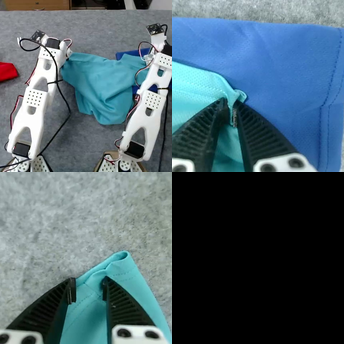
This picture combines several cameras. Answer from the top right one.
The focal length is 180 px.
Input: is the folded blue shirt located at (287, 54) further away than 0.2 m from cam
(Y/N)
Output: N
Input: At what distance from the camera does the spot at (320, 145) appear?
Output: 14.2 cm
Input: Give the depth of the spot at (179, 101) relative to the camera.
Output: 11.3 cm
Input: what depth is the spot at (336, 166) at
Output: 14.3 cm
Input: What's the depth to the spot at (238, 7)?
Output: 11.7 cm
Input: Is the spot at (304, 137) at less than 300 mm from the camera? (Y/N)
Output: Y
